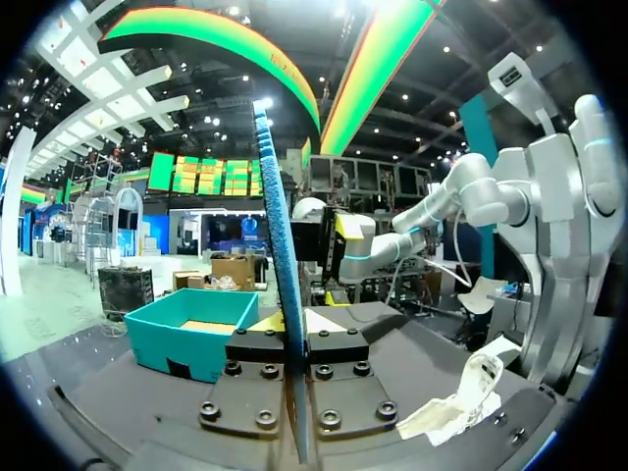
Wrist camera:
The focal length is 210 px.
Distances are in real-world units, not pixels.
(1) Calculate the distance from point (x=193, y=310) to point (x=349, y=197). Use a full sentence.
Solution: The distance from point (x=193, y=310) to point (x=349, y=197) is 2.18 m.
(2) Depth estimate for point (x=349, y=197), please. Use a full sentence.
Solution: Point (x=349, y=197) lies at roughly 2.49 m from the camera.
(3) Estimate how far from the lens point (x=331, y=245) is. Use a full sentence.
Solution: Point (x=331, y=245) is at a depth of 0.32 m.
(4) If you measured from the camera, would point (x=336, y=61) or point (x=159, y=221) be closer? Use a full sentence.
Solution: Of the two, point (x=336, y=61) and point (x=159, y=221), the one nearest the camera is point (x=336, y=61).
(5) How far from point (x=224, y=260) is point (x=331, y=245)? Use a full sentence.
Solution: distance from point (x=331, y=245) to point (x=224, y=260) is roughly 3.04 m
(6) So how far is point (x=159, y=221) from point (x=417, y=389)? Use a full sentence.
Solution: A straight line from point (x=159, y=221) to point (x=417, y=389) would be 7.90 m long.
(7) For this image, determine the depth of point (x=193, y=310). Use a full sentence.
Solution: Looking through the camera, point (x=193, y=310) is about 0.68 m away.
